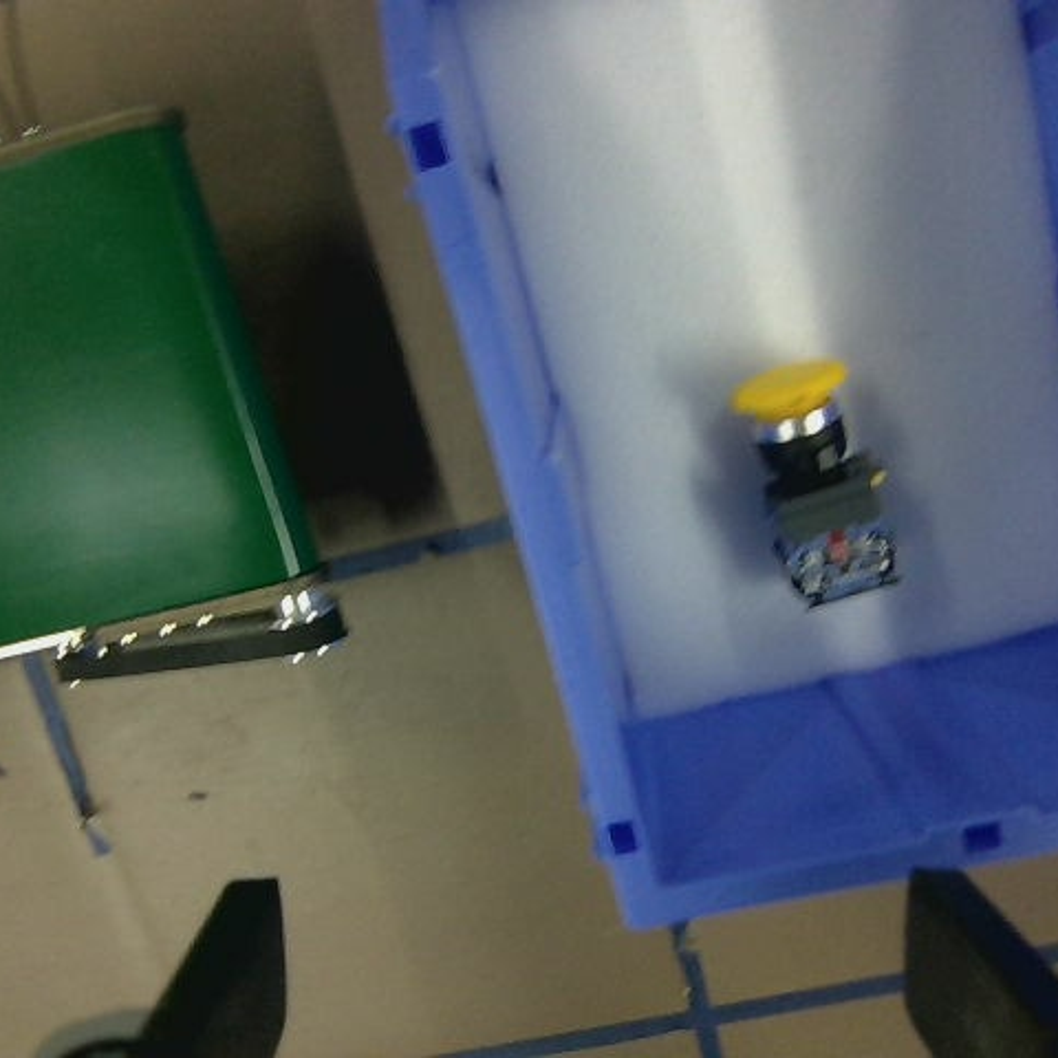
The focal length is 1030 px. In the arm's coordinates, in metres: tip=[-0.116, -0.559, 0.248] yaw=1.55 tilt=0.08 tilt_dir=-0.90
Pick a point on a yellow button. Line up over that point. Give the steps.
Yellow button: pixel (790, 391)
Going straight down, the gripper lands at: (585, 670)
Error right in the picture ≈ 0.067 m
Error up in the picture ≈ 0.071 m
Picture right, in the arm's axes = (cos(yaw), sin(yaw)) = (cos(1.55), sin(1.55)) = (0.021, 1.000)
Picture up, in the arm's axes = (-sin(yaw), cos(yaw)) = (-1.000, 0.021)
Move = error right · picture right + error up · picture up = 0.067 · (0.021, 1.000) + 0.071 · (-1.000, 0.021) = (-0.070, 0.068) m
Goal = tip + move = (-0.116, -0.559) + (-0.070, 0.068) = (-0.186, -0.491) m
Distance to move = √((-0.070)² + 0.068²) = 0.098 m
Lined up to begin with (within 0.02 m)? 0.098 ≥ 0.02, so no
